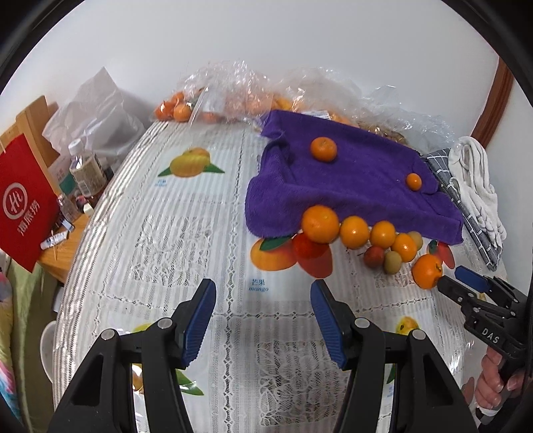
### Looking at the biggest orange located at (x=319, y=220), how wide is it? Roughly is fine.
Around 0.04 m

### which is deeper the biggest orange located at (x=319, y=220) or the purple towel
The purple towel

